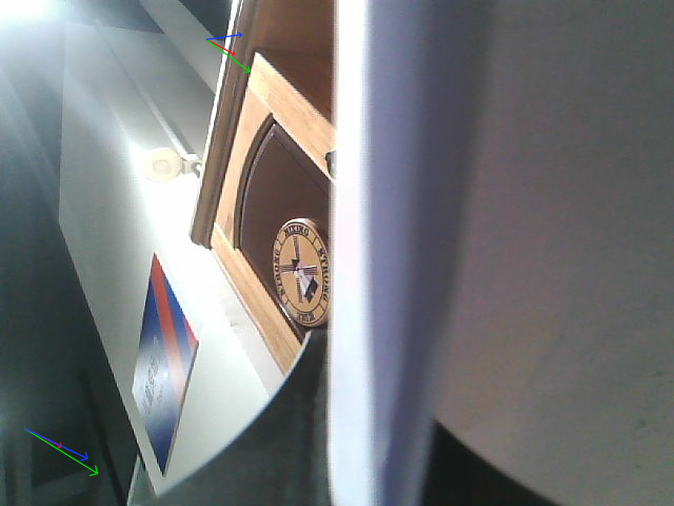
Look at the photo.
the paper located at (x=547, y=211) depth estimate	335 mm
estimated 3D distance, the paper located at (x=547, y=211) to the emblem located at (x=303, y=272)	454 mm
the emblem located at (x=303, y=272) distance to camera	745 mm
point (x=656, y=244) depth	337 mm
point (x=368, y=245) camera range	65 mm
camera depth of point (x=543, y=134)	322 mm
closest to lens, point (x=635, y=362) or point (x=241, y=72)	point (x=635, y=362)
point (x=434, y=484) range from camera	62 mm
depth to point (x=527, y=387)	363 mm
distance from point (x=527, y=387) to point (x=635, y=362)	71 mm
